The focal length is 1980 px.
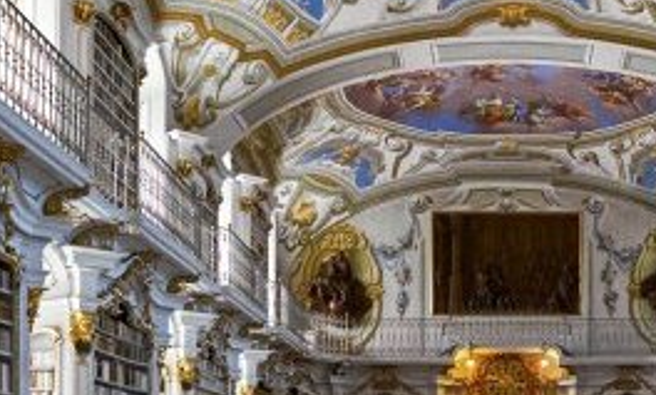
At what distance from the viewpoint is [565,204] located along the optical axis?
116 ft

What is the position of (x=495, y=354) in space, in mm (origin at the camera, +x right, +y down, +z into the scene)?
(2996, 2805, 35294)

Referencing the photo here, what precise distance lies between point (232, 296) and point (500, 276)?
11.4m

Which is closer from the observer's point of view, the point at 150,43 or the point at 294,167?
the point at 150,43

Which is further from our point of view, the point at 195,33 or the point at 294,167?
the point at 294,167

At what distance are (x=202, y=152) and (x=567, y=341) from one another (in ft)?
41.1

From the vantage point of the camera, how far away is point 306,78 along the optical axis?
25.1 m

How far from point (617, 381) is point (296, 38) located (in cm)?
1285

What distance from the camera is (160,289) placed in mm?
22176

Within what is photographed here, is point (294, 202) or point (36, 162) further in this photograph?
point (294, 202)

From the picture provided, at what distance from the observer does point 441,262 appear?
35.5 metres

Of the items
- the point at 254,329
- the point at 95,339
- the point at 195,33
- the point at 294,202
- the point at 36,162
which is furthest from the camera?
the point at 294,202

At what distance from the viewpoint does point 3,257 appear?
50.6 ft

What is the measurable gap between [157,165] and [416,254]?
14.0 meters

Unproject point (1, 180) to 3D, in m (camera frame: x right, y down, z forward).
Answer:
(-2.41, -0.13, 14.93)

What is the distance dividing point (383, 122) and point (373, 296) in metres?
4.79

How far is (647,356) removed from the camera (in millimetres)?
34429

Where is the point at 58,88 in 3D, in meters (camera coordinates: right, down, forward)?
(-2.29, -0.93, 17.18)

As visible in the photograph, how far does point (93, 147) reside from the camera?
60.9 feet

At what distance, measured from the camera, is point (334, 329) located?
3534cm

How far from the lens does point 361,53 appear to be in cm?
2469

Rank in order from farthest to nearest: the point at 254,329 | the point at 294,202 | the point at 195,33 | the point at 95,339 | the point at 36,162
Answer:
the point at 294,202, the point at 254,329, the point at 195,33, the point at 95,339, the point at 36,162

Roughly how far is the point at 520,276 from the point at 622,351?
2275 mm
